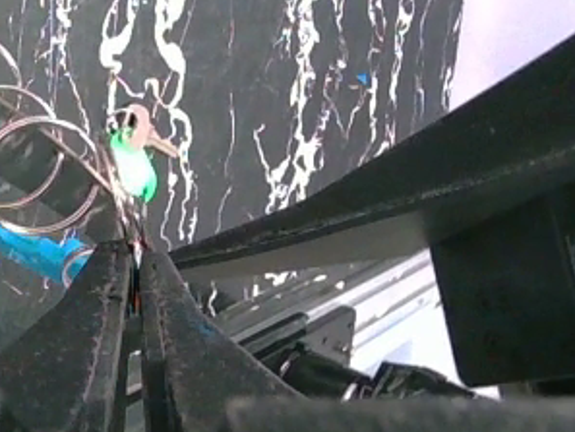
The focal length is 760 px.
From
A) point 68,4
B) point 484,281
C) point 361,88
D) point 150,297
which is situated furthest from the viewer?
point 361,88

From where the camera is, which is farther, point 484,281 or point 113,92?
point 113,92

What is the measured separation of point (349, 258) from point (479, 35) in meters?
0.594

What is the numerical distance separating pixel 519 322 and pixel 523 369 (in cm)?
1.1

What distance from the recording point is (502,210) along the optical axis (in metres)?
0.175

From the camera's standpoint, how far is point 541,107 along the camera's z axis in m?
0.152

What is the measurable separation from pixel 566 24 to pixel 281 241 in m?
0.610

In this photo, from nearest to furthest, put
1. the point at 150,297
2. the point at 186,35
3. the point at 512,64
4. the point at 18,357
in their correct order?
1. the point at 18,357
2. the point at 150,297
3. the point at 186,35
4. the point at 512,64

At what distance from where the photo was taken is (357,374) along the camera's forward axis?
56.5 cm

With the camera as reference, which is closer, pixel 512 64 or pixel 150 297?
pixel 150 297

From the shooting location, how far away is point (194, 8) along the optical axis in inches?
16.27

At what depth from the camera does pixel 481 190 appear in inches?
6.24

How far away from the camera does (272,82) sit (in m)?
0.494

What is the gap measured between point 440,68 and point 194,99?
0.343m

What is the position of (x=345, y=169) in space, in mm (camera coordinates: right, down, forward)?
(43, -37, 608)

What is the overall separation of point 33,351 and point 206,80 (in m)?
0.362

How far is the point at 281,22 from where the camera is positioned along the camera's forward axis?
48.6cm

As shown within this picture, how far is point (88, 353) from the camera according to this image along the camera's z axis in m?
0.090

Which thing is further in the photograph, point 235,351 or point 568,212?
point 568,212

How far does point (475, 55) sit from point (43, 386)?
718 millimetres

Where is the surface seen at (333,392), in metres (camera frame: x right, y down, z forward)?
(0.031, 0.125, 0.561)

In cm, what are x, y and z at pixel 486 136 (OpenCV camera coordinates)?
(3.8, -1.6, 15.8)

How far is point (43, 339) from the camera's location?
0.304 feet
